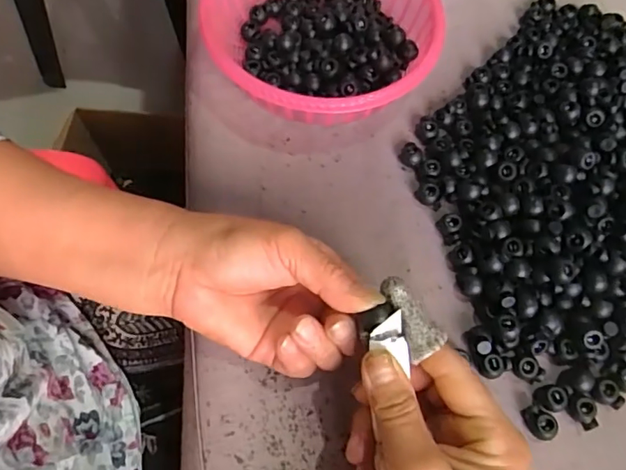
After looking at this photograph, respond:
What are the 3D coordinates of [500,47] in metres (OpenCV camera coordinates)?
(0.157, -0.157, 0.428)

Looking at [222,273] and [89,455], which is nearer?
[222,273]

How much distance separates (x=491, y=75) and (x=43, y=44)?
0.934m

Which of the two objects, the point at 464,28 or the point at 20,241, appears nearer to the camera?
the point at 20,241

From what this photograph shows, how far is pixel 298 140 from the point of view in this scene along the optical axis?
378 millimetres

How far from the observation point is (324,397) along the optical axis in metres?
0.302

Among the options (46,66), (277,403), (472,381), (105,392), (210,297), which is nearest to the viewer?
(472,381)

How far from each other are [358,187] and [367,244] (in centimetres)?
4.4

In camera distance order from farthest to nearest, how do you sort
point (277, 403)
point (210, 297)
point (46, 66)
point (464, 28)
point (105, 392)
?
point (46, 66)
point (464, 28)
point (105, 392)
point (277, 403)
point (210, 297)

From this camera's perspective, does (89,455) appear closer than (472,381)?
No

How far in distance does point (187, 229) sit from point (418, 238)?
6.32 inches

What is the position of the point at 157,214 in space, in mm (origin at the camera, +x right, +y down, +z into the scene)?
(-85, -11, 281)

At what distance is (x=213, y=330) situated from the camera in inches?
10.88

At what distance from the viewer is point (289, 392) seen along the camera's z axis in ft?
0.998

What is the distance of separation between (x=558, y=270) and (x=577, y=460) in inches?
4.30

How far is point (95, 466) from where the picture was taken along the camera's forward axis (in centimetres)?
30.9

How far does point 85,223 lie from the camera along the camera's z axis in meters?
0.278

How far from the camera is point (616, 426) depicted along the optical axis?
304mm

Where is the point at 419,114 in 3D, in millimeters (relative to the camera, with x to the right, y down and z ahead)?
(81, -92, 391)

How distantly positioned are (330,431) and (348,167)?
0.592ft

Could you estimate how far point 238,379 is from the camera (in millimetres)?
303

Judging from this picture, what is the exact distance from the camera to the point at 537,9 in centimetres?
43.7

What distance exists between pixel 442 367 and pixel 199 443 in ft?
0.477
